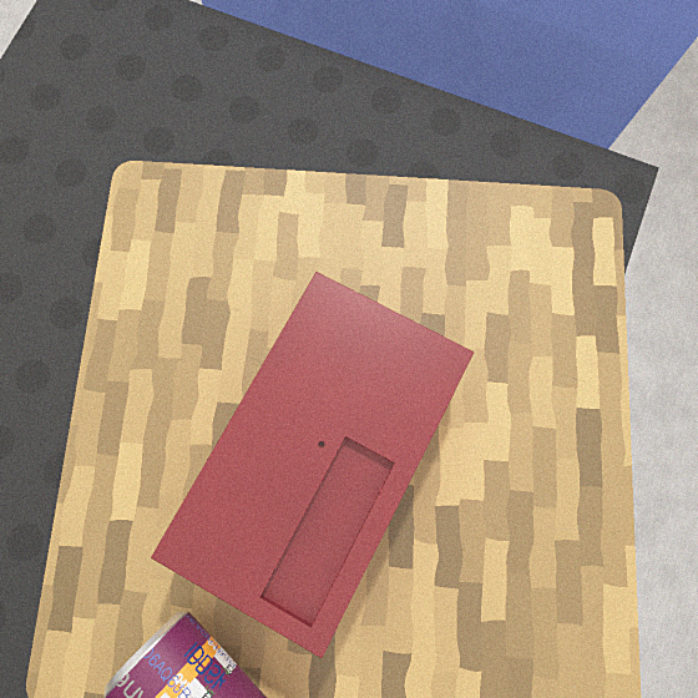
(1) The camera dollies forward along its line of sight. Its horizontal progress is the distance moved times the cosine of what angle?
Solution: 78°
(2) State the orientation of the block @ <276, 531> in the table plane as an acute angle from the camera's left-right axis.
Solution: 62°
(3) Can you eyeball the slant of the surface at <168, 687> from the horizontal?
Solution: 16°
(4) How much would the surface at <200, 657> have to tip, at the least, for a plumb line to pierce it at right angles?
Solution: 58°
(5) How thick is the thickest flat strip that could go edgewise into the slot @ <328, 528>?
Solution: 3 cm
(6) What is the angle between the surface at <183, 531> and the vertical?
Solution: 90°
